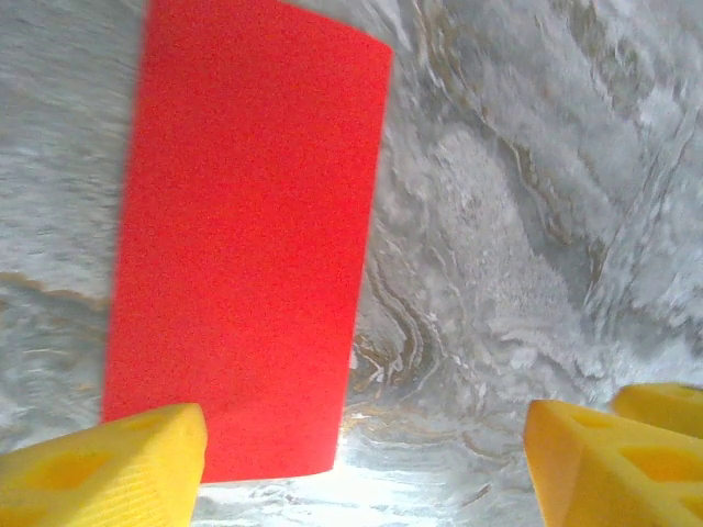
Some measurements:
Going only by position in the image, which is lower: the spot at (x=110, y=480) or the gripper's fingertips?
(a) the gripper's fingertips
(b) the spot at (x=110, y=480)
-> b
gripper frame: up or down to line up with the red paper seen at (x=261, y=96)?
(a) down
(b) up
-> b
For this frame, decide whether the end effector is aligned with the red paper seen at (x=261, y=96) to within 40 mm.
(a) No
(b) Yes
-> a
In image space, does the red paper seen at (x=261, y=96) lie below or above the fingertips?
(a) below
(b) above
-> b
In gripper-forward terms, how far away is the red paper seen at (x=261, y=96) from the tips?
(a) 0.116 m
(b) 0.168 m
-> a
